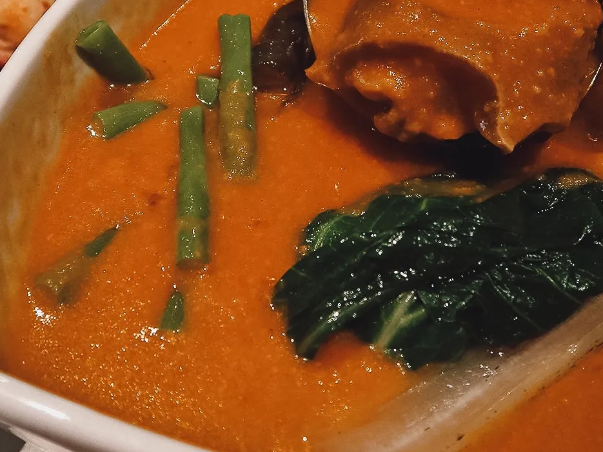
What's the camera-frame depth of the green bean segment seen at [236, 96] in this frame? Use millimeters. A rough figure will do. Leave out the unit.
269
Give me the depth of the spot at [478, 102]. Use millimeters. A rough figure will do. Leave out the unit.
249
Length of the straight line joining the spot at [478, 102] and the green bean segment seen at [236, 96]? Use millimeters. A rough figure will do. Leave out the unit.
62
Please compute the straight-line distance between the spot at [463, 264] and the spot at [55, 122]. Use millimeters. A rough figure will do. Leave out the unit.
105
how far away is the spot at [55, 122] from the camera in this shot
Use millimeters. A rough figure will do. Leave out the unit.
261
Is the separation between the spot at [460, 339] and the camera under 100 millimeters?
No
